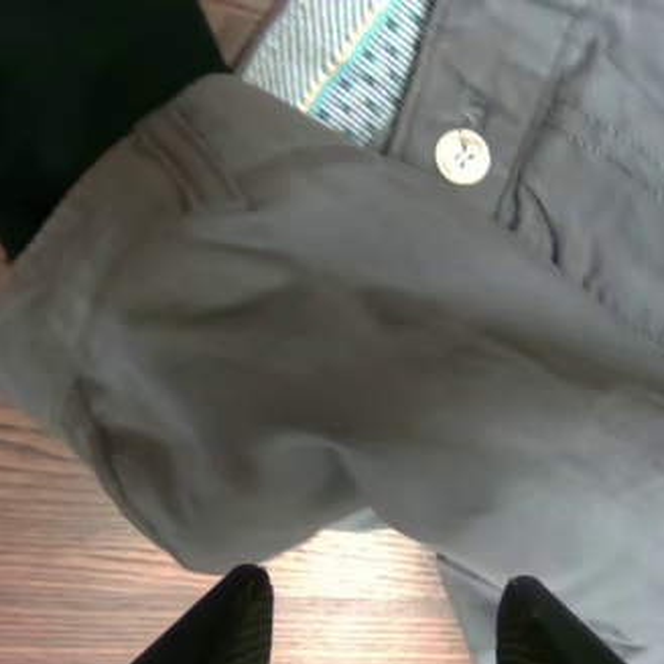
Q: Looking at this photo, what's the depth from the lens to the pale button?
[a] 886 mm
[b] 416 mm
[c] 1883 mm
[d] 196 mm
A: [d] 196 mm
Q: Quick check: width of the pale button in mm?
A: 17 mm
